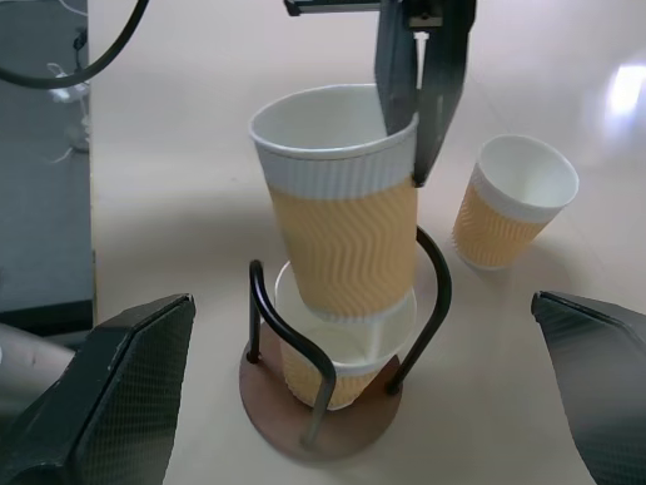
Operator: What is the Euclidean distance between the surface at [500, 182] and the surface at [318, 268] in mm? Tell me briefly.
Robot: Estimated: 226 millimeters.
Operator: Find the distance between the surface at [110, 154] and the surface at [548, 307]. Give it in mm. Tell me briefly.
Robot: About 395 millimeters, straight-line.
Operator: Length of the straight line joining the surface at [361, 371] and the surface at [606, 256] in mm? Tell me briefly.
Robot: I'd say 281 millimeters.
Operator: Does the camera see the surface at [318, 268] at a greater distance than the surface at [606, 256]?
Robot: No
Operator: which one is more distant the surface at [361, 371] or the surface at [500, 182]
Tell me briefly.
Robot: The surface at [500, 182], by depth.
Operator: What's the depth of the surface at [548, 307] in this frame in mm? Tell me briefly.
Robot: I'd say 97 millimeters.
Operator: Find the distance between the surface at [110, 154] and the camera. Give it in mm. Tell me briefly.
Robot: Somewhere near 412 millimeters.
